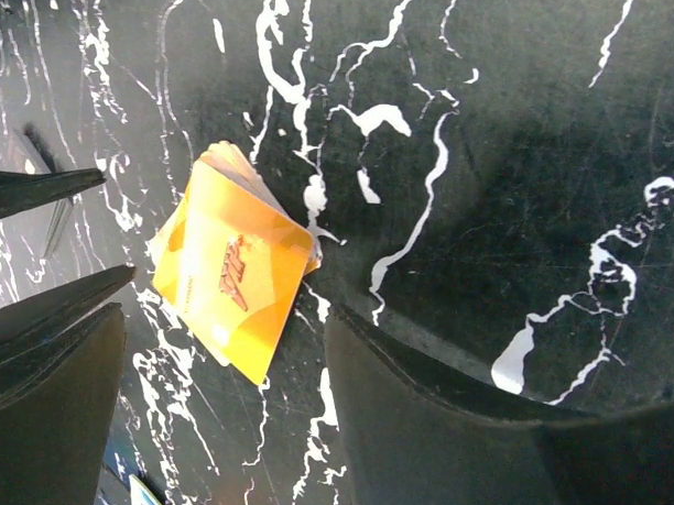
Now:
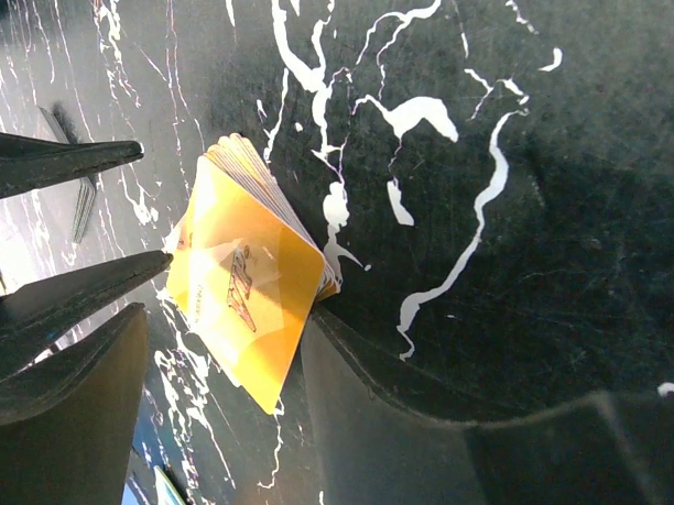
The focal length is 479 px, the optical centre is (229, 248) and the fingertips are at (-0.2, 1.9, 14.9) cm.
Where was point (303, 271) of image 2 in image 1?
[294, 250]
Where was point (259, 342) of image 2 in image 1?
[251, 319]
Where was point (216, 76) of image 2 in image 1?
[205, 94]
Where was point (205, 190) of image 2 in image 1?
[200, 191]
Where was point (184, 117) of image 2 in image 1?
[173, 129]
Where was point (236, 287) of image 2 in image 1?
[228, 273]
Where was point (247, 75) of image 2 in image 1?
[235, 92]
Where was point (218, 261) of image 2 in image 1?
[212, 252]
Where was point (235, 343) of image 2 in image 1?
[226, 325]
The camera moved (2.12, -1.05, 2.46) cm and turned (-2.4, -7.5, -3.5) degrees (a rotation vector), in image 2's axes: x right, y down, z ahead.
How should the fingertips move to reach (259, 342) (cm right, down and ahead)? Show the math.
Match in image 1: (251, 319)
Lens distortion: small
With the camera's turn undone = (251, 319) rotated by (2.4, 7.5, 3.5) degrees = (310, 303)
Disparity in x = 310 - 259 = 51 px
Pixels from centre = 310 - 229 = 81 px
Depth = (focal length * move right - pixels from centre * move ahead) / disparity = (479 * 2.12 - 81 * 2.46) / 51 = (1015.48 - 199.26) / 51 = 816.22 / 51 = 16.0 cm
Right of the camera = (x - centre x) * depth / focal length = (259 - 229) * 16.0 / 479 = 1.0 cm
Down from the camera = (y - centre y) * depth / focal length = (342 - 248) * 16.0 / 479 = 3.1 cm
Offset = (right, down, depth) - fingertips = (1.0, 3.1, 16.0) - (-0.2, 1.9, 14.9) = (1.2, 1.2, 1.1) cm
If I closed now, would that point be between the fingertips? maybe
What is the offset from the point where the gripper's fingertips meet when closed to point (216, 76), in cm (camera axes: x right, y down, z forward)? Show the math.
Match in image 1: (205, 94)
Lens distortion: small
With the camera's turn undone = (205, 94) rotated by (2.4, 7.5, 3.5) degrees = (278, 72)
Disparity in x = 278 - 216 = 62 px
Pixels from centre = 278 - 229 = 49 px
Depth = (focal length * move right - pixels from centre * move ahead) / disparity = (479 * 2.12 - 49 * 2.46) / 62 = (1015.48 - 120.54) / 62 = 894.94 / 62 = 14.4 cm
Right of the camera = (x - centre x) * depth / focal length = (216 - 229) * 14.4 / 479 = -0.4 cm
Down from the camera = (y - centre y) * depth / focal length = (76 - 248) * 14.4 / 479 = -5.2 cm
Offset = (right, down, depth) - fingertips = (-0.4, -5.2, 14.4) - (-0.2, 1.9, 14.9) = (-0.2, -7.1, -0.5) cm
If I closed now, would that point be between the fingertips? no
